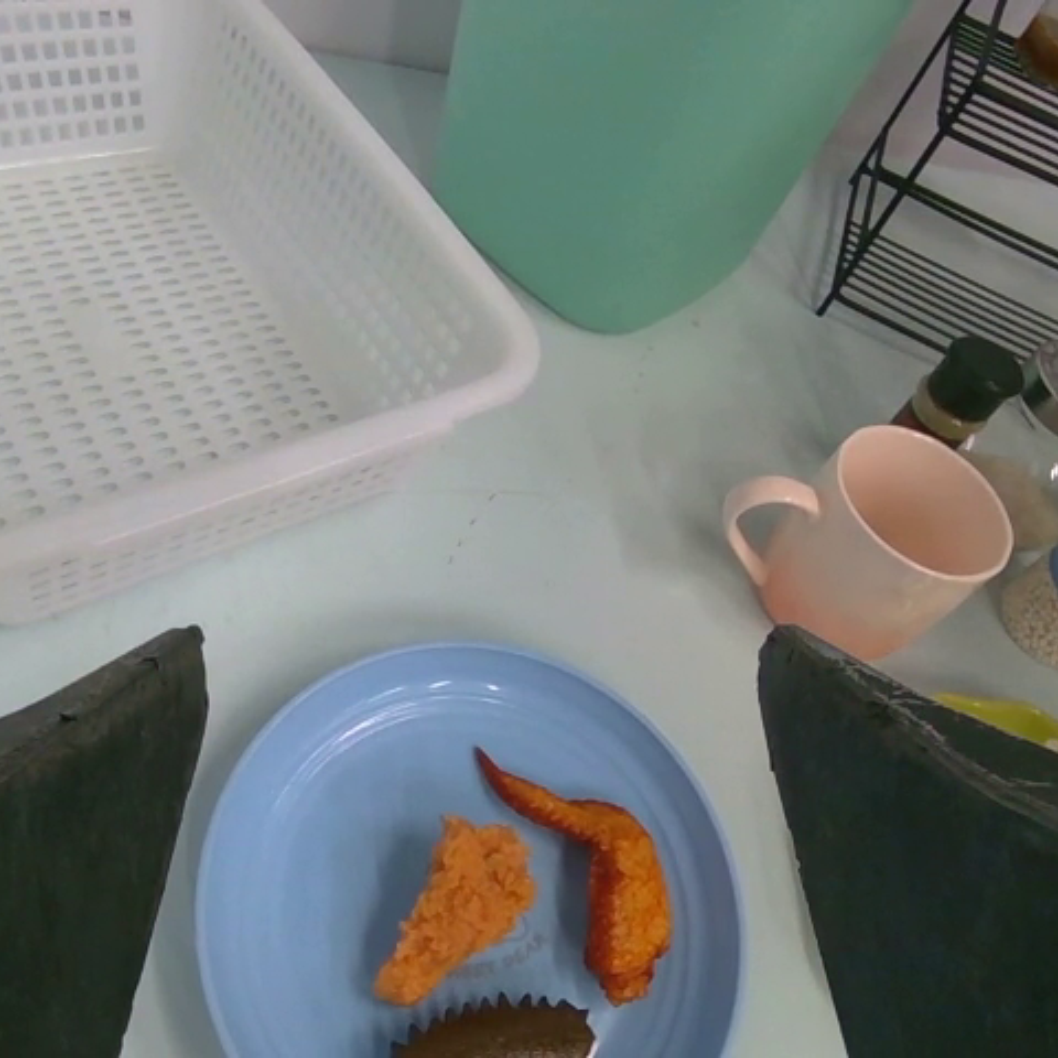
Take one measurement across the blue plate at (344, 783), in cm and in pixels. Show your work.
True span ≈ 19.6 cm
Edge pixels: (203, 851), (728, 851)
Apparent span = 728 − 203 = 525 px
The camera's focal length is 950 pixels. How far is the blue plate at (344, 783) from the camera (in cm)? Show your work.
Depth = focal length × true span / apparent span = 950 × 19.6 / 525 = 35.5 cm
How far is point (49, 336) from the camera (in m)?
0.457
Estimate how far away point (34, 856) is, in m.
0.093
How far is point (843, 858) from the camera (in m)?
0.114
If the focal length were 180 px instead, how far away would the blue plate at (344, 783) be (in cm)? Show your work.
Depth = focal length × true span / apparent span = 180 × 19.6 / 525 = 6.7 cm
